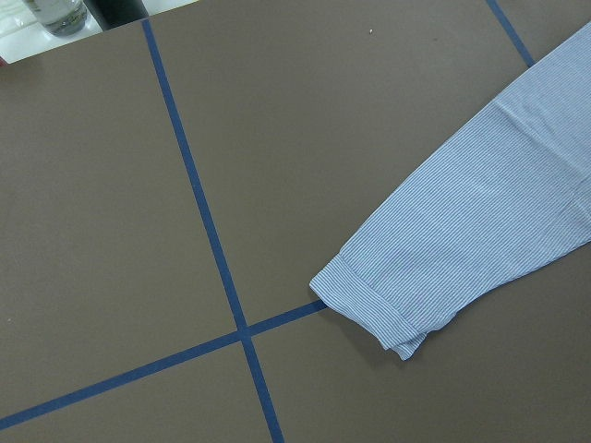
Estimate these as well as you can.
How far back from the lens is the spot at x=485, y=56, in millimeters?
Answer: 491
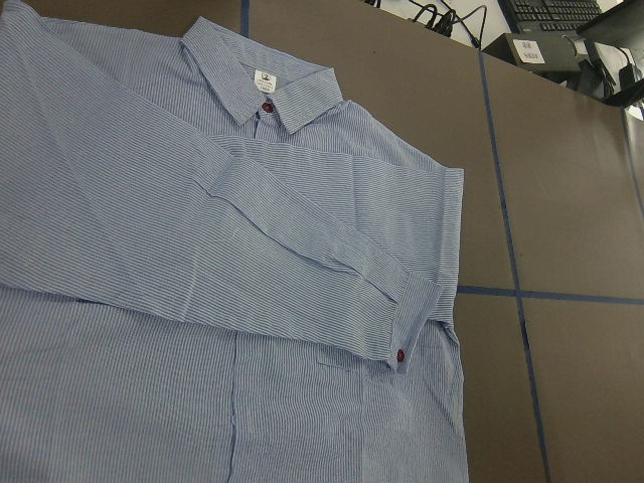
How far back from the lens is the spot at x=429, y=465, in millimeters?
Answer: 494
